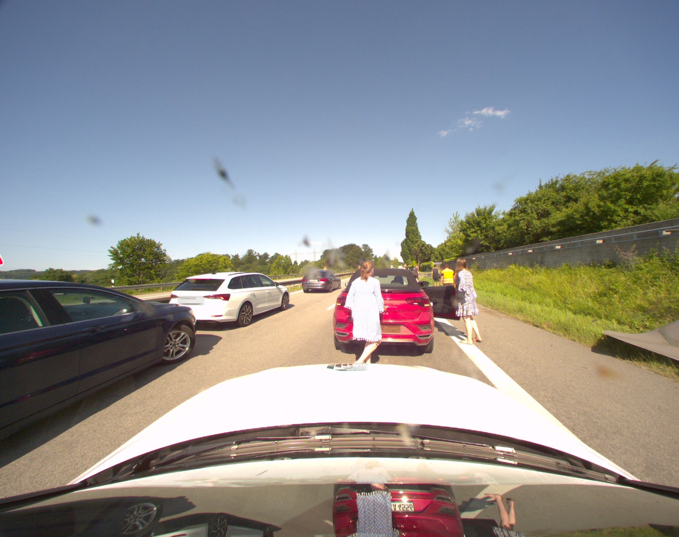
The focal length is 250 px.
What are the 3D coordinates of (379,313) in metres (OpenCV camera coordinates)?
(0.58, 0.75, 4.13)

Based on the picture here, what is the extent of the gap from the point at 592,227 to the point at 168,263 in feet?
138

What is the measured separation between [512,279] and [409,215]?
4788cm

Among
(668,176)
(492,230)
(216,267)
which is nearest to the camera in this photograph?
(668,176)

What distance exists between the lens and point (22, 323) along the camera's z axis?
250cm

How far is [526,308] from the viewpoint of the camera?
8.26 m

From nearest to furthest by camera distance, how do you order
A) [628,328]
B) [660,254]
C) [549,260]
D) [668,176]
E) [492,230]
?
[628,328] → [660,254] → [668,176] → [549,260] → [492,230]

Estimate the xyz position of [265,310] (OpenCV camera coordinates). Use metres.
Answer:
(-2.49, 1.35, 8.00)

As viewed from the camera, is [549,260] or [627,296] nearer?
[627,296]

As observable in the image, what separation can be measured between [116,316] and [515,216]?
21.0 meters

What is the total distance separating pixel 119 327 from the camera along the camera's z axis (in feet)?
10.4

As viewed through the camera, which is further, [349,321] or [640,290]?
[640,290]

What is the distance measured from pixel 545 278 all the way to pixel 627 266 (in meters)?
3.47

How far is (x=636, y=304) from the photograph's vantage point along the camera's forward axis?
276 inches

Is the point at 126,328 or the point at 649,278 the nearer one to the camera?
the point at 126,328

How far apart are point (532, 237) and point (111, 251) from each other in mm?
41652

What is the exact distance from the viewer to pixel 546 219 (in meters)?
15.8

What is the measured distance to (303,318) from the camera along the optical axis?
7.75 m

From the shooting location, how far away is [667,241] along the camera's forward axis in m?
8.12

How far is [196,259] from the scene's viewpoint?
4114 cm

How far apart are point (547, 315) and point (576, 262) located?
7.57m

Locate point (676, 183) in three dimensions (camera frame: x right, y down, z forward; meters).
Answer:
(13.35, -3.28, 10.20)

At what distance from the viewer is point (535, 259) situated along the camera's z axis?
50.4ft
